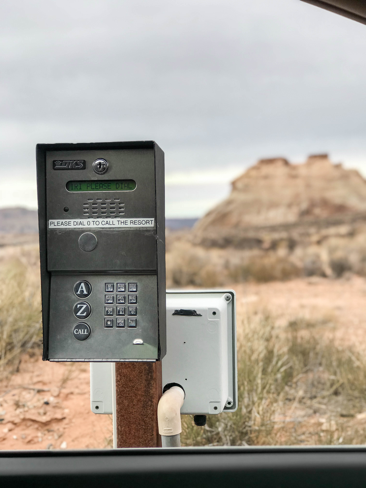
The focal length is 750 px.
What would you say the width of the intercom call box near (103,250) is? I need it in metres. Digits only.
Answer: 0.20
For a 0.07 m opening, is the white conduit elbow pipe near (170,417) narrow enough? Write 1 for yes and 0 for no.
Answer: 1
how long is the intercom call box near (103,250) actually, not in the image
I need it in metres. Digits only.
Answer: 0.34
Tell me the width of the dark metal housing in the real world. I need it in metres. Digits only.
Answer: 0.20
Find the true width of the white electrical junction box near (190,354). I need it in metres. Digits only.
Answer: 0.24
